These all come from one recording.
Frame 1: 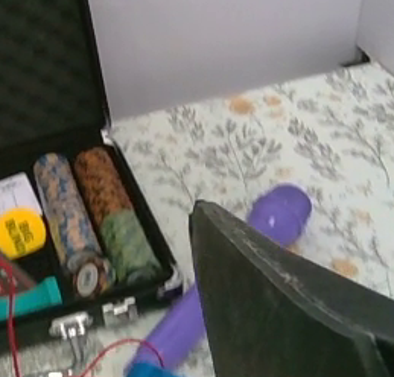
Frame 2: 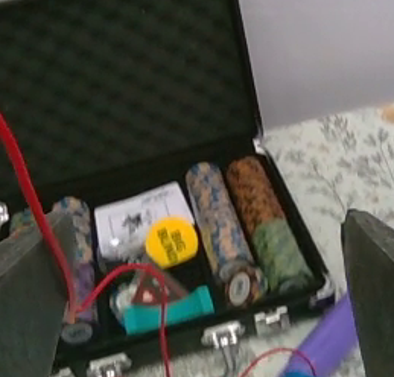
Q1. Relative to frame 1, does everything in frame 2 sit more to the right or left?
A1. Right

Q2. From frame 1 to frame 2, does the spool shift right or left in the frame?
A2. Right

